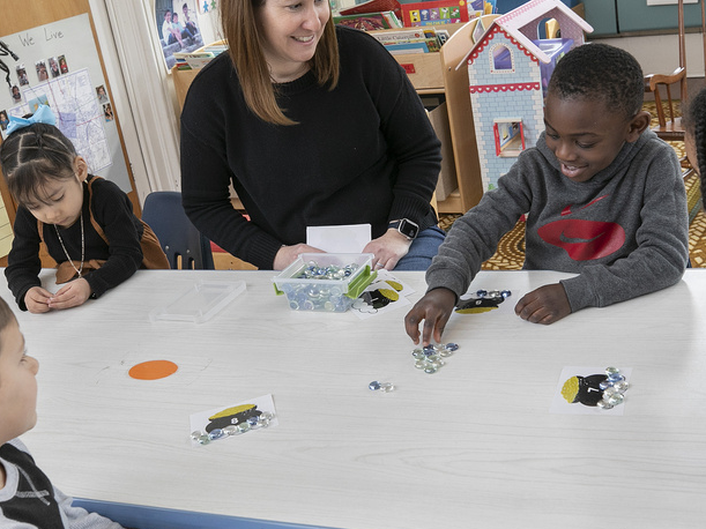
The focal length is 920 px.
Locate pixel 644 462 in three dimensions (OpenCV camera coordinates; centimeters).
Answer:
(34, 23, 104)

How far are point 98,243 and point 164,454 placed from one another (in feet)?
3.31

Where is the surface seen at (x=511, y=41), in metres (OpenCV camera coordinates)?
(0.57, -0.81, 3.32)

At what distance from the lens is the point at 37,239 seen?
2.10 meters

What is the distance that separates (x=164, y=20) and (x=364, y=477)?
3.70 meters

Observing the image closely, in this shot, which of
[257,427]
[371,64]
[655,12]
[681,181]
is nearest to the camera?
[257,427]

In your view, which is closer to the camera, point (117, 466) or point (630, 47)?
point (117, 466)

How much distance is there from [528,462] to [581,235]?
0.70 meters

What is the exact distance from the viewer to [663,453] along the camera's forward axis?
105cm

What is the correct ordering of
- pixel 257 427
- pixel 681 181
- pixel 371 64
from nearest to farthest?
pixel 257 427
pixel 681 181
pixel 371 64

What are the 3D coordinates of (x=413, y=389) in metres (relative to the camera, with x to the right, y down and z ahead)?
(0.09, 0.18, 1.30)

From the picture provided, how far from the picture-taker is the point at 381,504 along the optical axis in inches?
41.5

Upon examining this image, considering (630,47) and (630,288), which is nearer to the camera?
(630,288)

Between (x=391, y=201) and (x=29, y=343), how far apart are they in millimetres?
885

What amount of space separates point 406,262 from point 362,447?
2.82ft

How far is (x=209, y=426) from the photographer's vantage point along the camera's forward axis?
4.24 feet

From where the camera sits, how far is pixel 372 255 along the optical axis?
1.80 meters

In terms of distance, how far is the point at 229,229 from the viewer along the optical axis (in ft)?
7.08

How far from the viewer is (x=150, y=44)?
164 inches

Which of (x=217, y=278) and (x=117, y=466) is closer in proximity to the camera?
(x=117, y=466)

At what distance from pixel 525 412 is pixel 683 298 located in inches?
16.3

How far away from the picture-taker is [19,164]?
200 cm

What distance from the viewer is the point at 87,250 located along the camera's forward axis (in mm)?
2148
